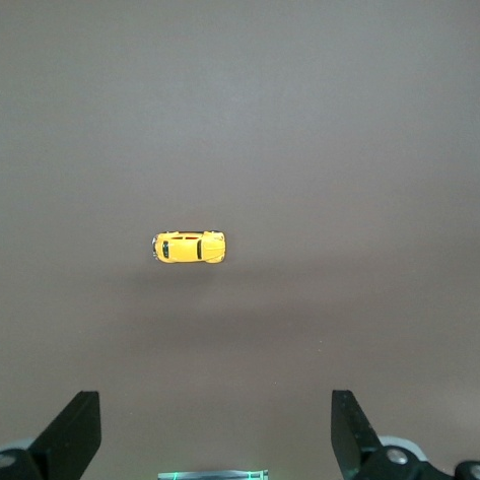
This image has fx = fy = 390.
> is the yellow beetle car thinner than 66 mm across
Reply YES or NO.
YES
> What length does the yellow beetle car have? No need to be exact.
I make the yellow beetle car about 108 mm.
> distance camera the yellow beetle car
No need to be exact.
Roughly 582 mm.
